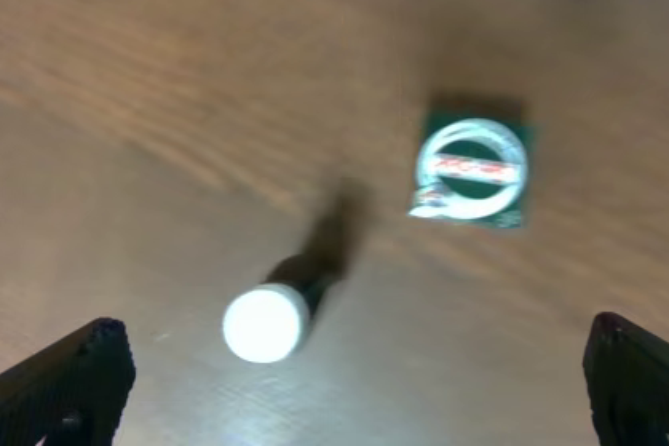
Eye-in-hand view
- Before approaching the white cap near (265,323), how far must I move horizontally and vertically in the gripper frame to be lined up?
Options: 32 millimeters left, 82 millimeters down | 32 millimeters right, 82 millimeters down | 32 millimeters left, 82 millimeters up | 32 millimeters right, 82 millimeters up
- 32 millimeters left, 82 millimeters down
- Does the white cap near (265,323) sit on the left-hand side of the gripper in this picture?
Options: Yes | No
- Yes
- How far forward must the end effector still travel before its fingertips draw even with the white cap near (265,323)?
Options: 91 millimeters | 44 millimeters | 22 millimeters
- 91 millimeters
